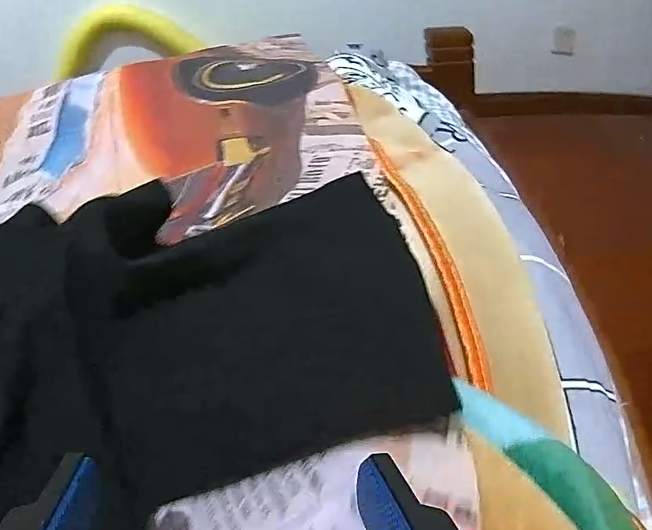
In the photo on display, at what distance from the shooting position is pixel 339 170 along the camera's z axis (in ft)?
0.957

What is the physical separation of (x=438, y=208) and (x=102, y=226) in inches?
7.80

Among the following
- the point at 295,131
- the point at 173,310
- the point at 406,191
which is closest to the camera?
the point at 173,310

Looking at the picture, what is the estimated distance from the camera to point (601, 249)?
976 millimetres

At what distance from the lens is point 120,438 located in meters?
0.146

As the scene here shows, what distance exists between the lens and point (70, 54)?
42.53 inches

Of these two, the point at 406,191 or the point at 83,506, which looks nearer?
the point at 83,506

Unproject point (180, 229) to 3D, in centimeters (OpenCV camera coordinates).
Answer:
(-8.9, -2.3, 28.7)

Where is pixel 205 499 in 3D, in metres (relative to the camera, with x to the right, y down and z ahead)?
(-0.034, 0.070, 0.128)

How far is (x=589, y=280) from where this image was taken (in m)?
0.918

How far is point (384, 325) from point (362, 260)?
41 millimetres

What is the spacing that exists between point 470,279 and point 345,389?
0.445ft

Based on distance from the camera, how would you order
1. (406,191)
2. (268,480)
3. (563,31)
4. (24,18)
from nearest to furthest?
(268,480)
(406,191)
(24,18)
(563,31)

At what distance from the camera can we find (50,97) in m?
0.485

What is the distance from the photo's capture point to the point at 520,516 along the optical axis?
0.119 meters

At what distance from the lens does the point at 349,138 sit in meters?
0.325

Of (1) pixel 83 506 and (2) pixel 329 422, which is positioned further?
(2) pixel 329 422

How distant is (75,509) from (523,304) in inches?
9.08

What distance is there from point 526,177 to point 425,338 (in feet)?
3.785

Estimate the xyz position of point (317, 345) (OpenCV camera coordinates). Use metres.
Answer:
(-0.003, 0.028, 0.165)

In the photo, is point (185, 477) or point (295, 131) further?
point (295, 131)

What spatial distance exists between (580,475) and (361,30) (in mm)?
1271

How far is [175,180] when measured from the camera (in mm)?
347
